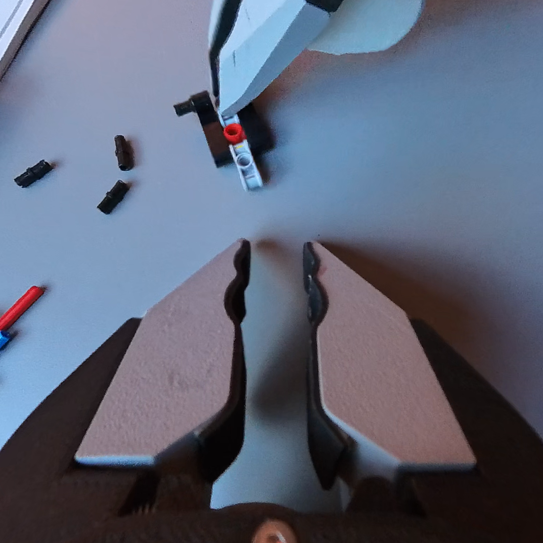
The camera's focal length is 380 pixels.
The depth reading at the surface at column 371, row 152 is 16.4 centimetres.
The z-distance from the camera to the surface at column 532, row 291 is 14.1 centimetres.
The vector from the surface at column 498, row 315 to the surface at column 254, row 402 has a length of 9.7 centimetres.
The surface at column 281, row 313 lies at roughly 15.0 centimetres from the camera.
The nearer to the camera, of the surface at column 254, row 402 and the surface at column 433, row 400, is the surface at column 433, row 400.
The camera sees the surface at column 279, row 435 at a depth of 13.8 centimetres.
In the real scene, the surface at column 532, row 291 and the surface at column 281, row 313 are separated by 9.5 centimetres, point to point.
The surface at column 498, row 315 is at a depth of 14.0 centimetres.
